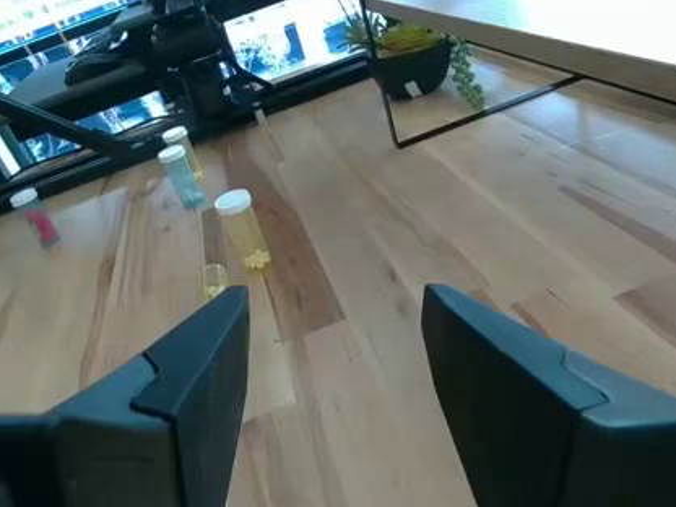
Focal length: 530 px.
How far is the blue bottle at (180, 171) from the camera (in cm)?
54.6
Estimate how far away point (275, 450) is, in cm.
26.5
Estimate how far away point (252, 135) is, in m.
0.683
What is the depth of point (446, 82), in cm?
63.0
